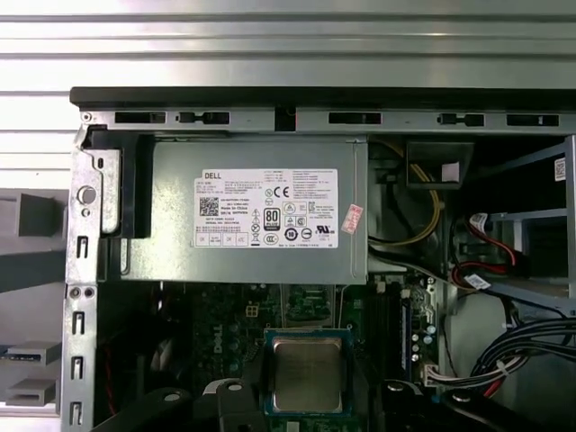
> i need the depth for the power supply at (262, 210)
Roughly 7.6 in.
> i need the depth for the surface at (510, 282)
Roughly 9.6 in.
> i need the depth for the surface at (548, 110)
Roughly 7.1 in.
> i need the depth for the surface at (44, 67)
Roughly 14.3 in.
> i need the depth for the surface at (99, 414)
Roughly 7.0 in.
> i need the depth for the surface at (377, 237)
Roughly 13.4 in.
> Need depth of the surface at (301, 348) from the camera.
Roughly 6.1 in.
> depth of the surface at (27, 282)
Roughly 11.9 in.
